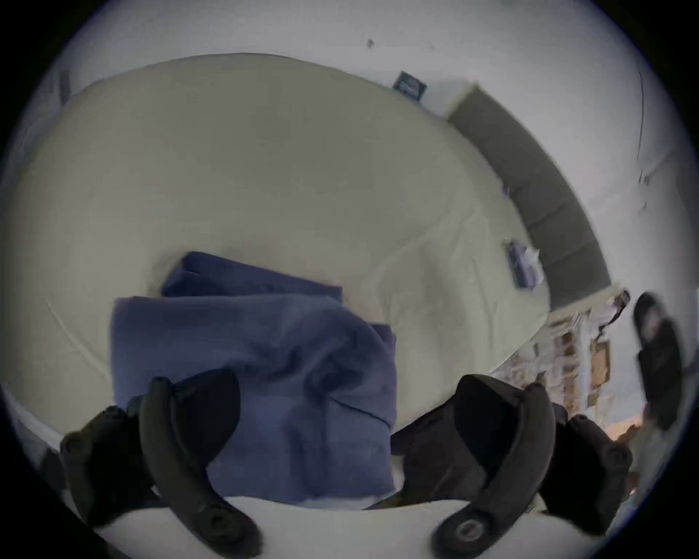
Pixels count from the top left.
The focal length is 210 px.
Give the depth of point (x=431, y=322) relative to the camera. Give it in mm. 261 millimeters
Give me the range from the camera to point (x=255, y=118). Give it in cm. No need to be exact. 25 centimeters
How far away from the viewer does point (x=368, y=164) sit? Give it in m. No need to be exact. 0.32 meters
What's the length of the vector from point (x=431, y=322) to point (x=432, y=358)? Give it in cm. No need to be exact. 5 centimeters
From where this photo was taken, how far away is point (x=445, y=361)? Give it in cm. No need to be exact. 25 centimeters
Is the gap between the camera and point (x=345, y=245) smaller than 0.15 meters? No
